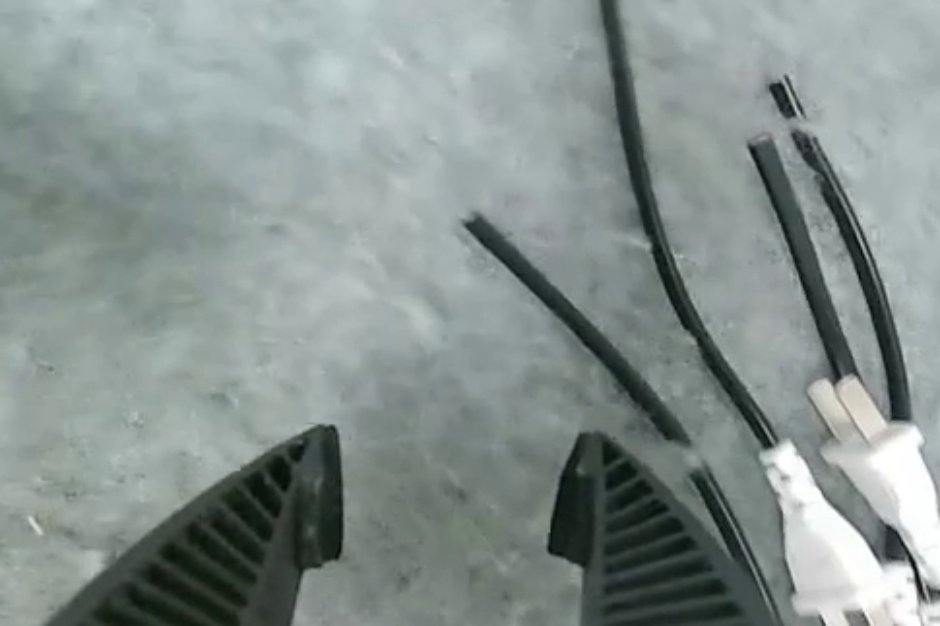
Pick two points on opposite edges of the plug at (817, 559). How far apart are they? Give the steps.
Real size ≈ 1.8 cm
Edges: (788, 566), (869, 548)
Apparent size = √((869 − 788)² + (566 − 548)²) = 83 px
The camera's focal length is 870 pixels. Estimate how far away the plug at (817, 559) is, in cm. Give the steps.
Distance from the camera = focal length × real size / apparent size = 870 × 1.8 / 83 = 18.9 cm
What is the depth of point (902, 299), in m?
0.236
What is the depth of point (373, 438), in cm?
18.8
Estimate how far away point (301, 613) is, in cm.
17.9
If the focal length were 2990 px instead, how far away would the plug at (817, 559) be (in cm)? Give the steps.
Distance from the camera = focal length × real size / apparent size = 2990 × 1.8 / 83 = 64.8 cm
